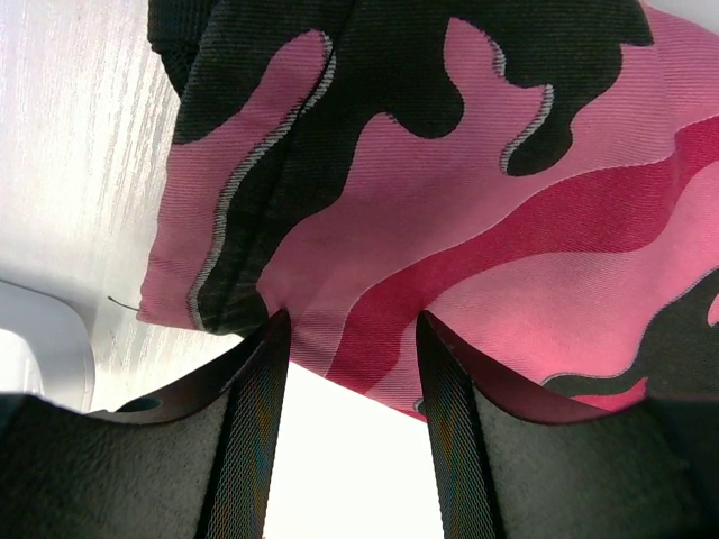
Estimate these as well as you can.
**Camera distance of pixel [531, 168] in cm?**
11

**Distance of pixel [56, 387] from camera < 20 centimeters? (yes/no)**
Yes

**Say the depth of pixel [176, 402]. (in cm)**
8

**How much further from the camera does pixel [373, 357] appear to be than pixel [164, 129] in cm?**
3

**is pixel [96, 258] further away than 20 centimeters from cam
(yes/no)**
No

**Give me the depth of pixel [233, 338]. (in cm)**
16

